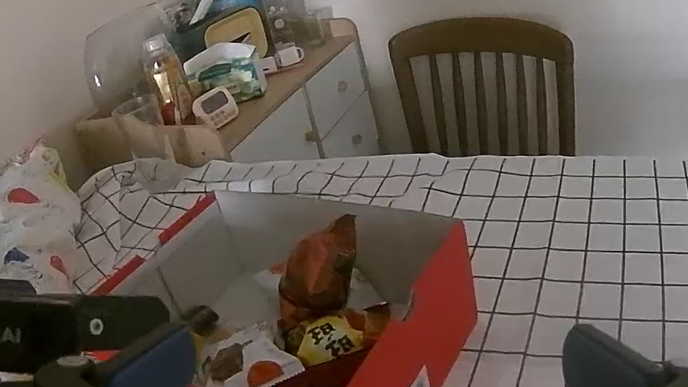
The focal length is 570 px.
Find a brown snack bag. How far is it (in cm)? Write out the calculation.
Position in the image: (314, 287)
Edge pixels: (285, 268), (350, 280)
Size in the image = sqrt((350 - 285)**2 + (280 - 268)**2) = 66 px
True size ~ 5.2 cm
Distance from the camera = focal length * true size / size in the image = 570 * 5.2 / 66 = 44.9 cm
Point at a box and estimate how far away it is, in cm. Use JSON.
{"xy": [208, 260], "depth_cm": 55.5}
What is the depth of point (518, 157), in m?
0.695
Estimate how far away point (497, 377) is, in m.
0.420
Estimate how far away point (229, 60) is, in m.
1.014
